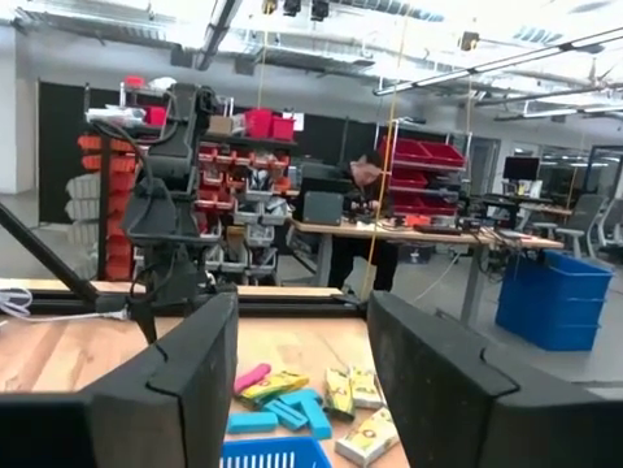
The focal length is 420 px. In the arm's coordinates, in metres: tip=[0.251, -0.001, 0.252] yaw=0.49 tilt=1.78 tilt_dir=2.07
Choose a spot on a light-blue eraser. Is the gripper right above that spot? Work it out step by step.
Light-blue eraser: at (292, 420)
Spot straight below the gripper: below the picture
Offset right in the picture ≈ 0.044 m
Offset up in the picture ≈ 0.337 m
Picture right, in the arm's axes = (cos(yaw), sin(yaw)) = (cos(0.49), sin(0.49)) = (0.882, 0.471)
Picture up, in the arm's axes = (-sin(yaw), cos(yaw)) = (-0.471, 0.882)
Move = offset right × picture right + offset up × picture up = 0.044 × (0.882, 0.471) + 0.337 × (-0.471, 0.882) = (-0.120, 0.318) m
Goal = tip + move = (0.251, -0.001) + (-0.120, 0.318) = (0.131, 0.317) m
Distance to move = √((-0.120)² + 0.318²) = 0.340 m
Lined up (within 0.02 m)? 0.340 ≥ 0.02, so no
